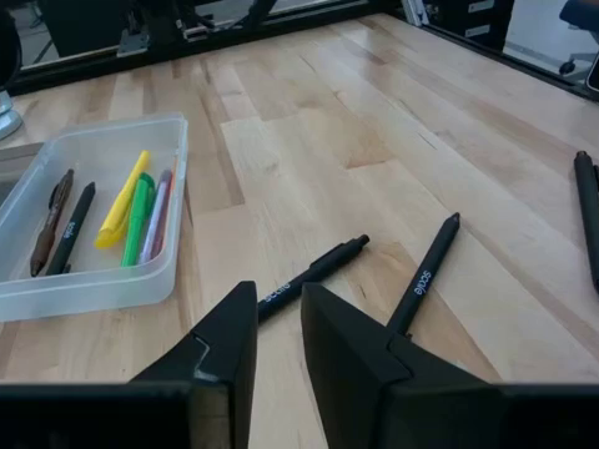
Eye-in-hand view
Question: To set a cup down right next to the lilac pen at (154, 232), which side of the image should it go on, left or right?
Answer: Left.

Question: Which direction, left or right, would the lilac pen at (154, 232) travel in this view if relocated to the gripper's other side?
Answer: Right.

Question: A card covers exactly one half of the image, right or left. Which half must it be if the black pen at (589, 175) is hidden?
Answer: Right.

Question: The black pen at (589, 175) is not as close as the yellow marker at (111, 232) to which side edge of the photo, right or left?
Answer: Left.

